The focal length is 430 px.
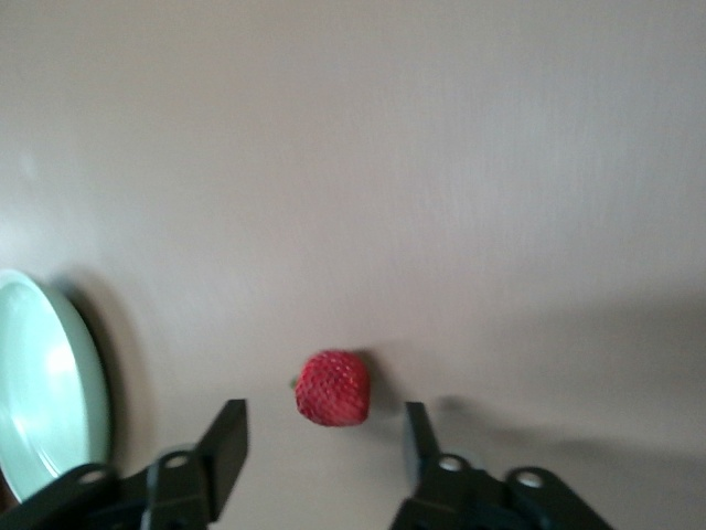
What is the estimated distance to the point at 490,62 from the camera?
5.61 inches

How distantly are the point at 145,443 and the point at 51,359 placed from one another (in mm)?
118

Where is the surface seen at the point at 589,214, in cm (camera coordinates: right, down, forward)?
(7.1, -1.6, 13.0)

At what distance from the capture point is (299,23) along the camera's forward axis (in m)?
0.19

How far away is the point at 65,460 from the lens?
0.33 m

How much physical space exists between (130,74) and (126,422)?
23.1 centimetres

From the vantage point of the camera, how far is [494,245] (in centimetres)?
14.6

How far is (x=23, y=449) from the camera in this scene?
14.14 inches

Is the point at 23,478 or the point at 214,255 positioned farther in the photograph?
the point at 23,478

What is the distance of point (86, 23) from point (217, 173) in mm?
175

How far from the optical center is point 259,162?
206 millimetres

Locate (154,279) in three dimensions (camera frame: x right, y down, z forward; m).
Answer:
(-0.124, 0.008, 0.262)

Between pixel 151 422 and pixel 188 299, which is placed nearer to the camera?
pixel 188 299

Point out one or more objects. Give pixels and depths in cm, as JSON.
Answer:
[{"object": "strawberry", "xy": [333, 389], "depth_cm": 16.4}]

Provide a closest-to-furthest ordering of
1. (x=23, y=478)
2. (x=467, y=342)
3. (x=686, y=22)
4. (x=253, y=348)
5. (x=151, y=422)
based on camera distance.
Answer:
(x=686, y=22)
(x=467, y=342)
(x=253, y=348)
(x=151, y=422)
(x=23, y=478)

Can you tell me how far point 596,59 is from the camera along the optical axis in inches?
4.95

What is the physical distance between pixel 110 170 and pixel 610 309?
0.30 m

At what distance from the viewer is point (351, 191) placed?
177 millimetres
